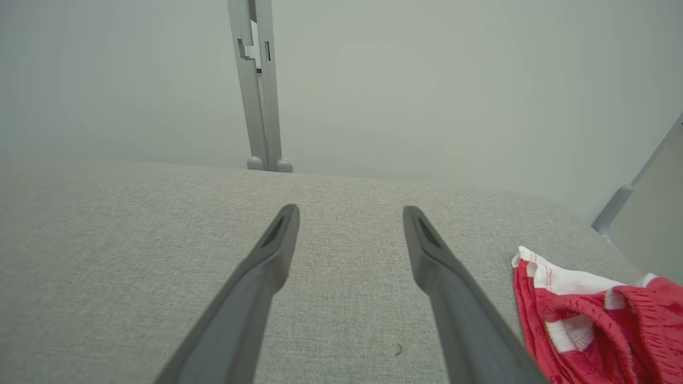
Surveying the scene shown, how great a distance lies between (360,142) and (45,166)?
0.539 meters

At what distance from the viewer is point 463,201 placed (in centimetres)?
33.4

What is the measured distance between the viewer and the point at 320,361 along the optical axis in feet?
0.546

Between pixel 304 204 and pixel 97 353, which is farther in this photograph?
pixel 304 204

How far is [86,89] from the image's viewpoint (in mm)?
574

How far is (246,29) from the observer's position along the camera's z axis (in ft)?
1.651

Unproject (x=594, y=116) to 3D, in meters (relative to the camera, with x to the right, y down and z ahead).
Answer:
(0.565, -0.168, 0.569)

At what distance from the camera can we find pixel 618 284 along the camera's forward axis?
227 millimetres

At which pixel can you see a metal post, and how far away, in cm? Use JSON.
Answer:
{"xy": [259, 85], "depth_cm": 56.3}

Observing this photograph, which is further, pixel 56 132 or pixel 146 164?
pixel 56 132

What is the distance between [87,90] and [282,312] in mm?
731

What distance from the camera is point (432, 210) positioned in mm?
310

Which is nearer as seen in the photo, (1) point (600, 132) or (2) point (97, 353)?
(2) point (97, 353)

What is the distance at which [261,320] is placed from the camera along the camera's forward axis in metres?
0.073

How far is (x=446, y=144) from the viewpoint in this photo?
61.7 cm

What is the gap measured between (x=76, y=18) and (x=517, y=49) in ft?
2.887

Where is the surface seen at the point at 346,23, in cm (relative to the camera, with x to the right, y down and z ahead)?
(1.1, -31.6, 49.0)

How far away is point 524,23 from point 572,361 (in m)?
0.559
